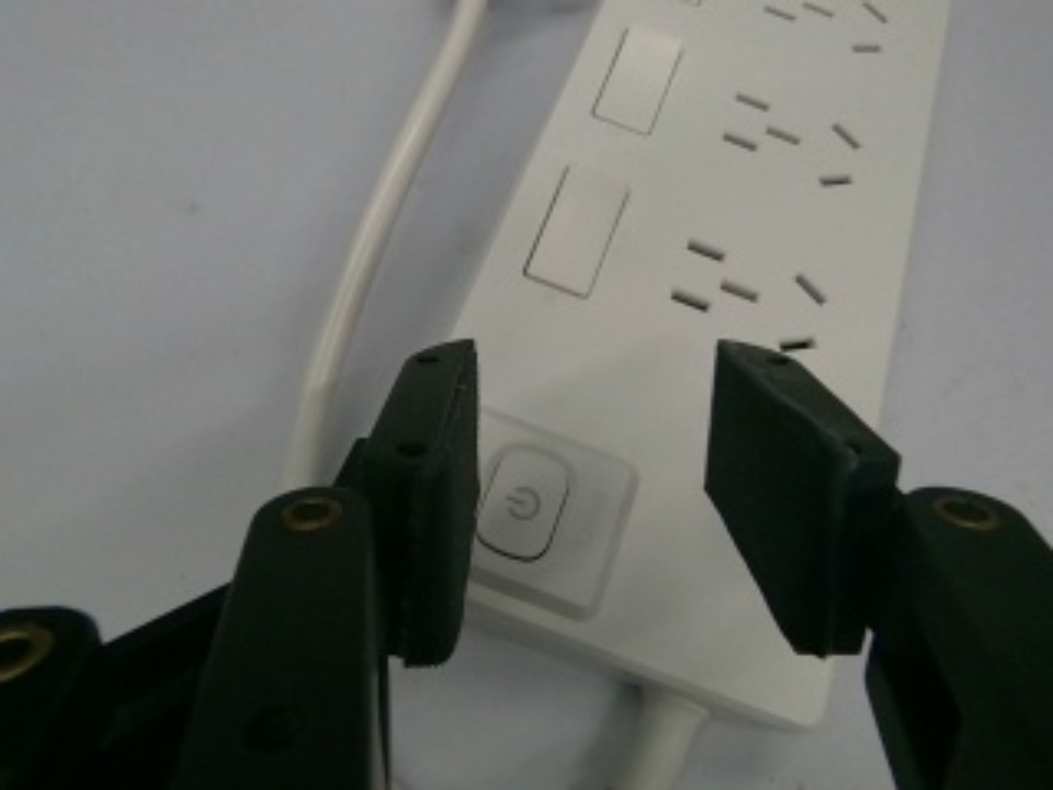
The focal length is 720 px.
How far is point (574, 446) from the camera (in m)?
0.13
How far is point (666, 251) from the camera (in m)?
0.15
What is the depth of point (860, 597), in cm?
7.7
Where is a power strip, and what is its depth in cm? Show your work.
Position in the image: (709, 222)
Opposite edges: (473, 291), (883, 368)
Size in pixels = √((883 - 473)² + (368 - 291)²) = 417 px
True size ≈ 8.3 cm
Depth = focal length × true size / size in pixels = 720 × 8.3 / 417 = 14.3 cm
